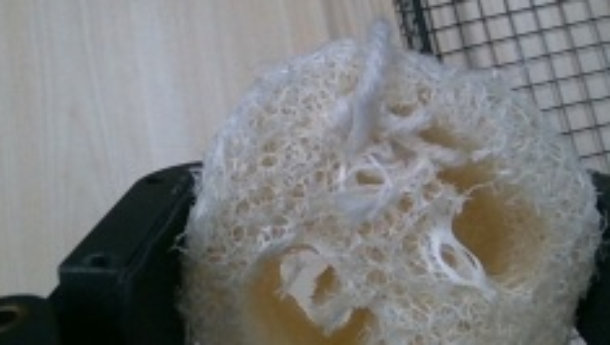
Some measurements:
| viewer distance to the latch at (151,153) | can't see any latch |
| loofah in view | yes |
